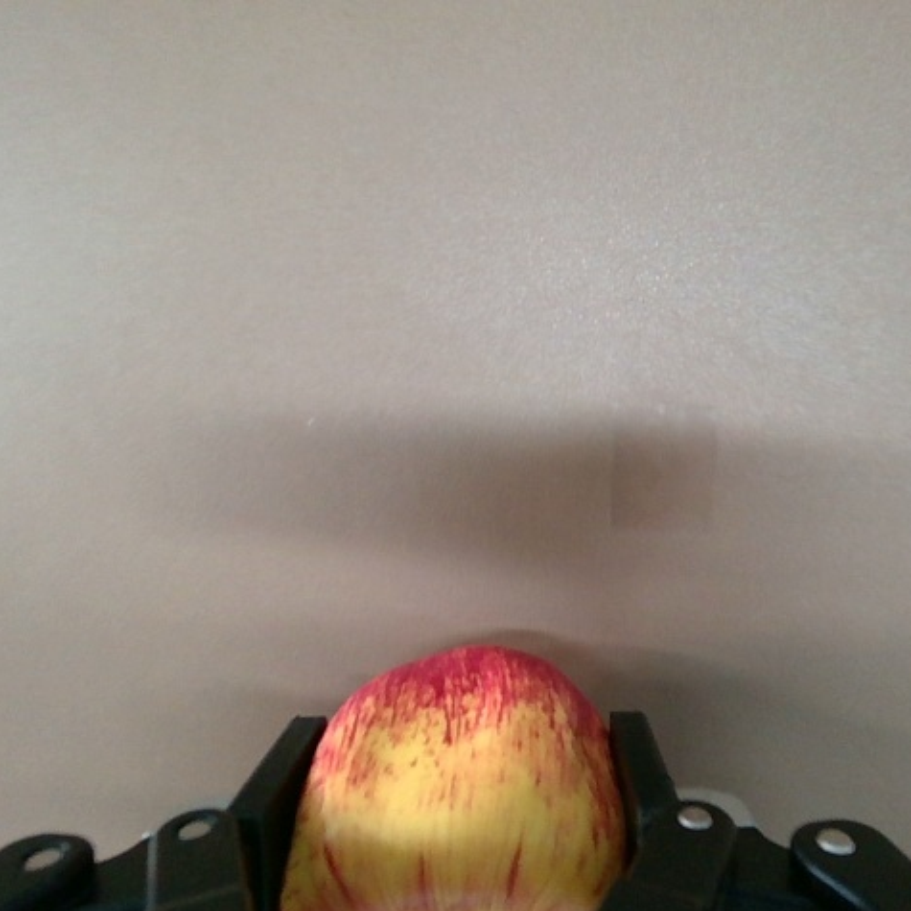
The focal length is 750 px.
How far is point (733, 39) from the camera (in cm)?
15.8
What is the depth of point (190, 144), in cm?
17.4
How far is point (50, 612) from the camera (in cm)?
19.1
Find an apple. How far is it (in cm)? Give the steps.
Location: (461, 800)
Opposite edges: (307, 783), (614, 783)
Span in the image = 614 - 307 = 307 px
True span ≈ 5.3 cm
Depth = focal length * true span / span in the image = 750 * 5.3 / 307 = 12.9 cm
